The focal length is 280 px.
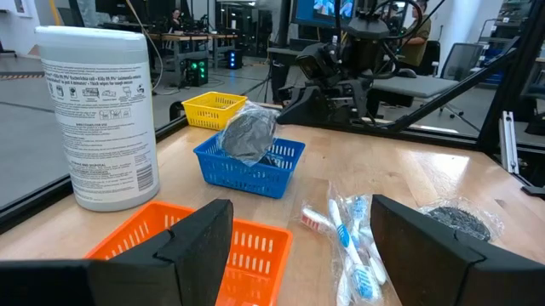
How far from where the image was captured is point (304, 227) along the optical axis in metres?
0.36

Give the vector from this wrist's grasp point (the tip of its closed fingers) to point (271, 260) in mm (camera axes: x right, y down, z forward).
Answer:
(-14, 84, 162)

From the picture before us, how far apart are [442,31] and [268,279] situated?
15.195 feet

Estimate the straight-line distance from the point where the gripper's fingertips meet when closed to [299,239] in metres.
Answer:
0.25

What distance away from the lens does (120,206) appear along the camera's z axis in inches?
13.92

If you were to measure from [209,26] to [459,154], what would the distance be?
3.89 m

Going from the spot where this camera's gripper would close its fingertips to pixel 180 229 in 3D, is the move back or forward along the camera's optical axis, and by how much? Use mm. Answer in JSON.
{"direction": "back", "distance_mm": 35}

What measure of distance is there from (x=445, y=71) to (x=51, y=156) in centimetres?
444.3

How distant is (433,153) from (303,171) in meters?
0.35

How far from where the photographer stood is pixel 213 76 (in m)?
3.86

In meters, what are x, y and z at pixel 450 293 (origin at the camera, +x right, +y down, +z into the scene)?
(0.041, 0.032, 0.063)

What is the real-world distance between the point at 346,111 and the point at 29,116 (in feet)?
11.23

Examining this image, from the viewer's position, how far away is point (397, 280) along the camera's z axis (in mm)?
86

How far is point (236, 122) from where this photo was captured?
383 millimetres

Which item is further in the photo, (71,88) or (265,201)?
(265,201)

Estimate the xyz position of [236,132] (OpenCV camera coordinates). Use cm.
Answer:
(-5.4, -3.4, 38.7)

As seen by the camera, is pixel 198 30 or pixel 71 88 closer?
pixel 71 88

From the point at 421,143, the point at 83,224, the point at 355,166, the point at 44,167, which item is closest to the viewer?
the point at 83,224

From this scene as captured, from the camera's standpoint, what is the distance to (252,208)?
15.34 inches

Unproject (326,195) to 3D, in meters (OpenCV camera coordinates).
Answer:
(0.082, 0.062, 0.439)

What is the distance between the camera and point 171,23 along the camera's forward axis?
3.34 meters

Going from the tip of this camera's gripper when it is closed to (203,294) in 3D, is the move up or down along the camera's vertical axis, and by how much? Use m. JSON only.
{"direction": "down", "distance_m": 0.019}

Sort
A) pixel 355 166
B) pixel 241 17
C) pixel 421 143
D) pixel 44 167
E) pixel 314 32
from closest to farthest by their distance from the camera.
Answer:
pixel 355 166
pixel 421 143
pixel 314 32
pixel 44 167
pixel 241 17

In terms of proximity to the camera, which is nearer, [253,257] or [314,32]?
[253,257]

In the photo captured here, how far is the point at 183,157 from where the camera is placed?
0.52 metres

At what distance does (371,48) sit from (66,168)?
7.012 feet

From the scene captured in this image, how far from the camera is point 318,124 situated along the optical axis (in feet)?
2.44
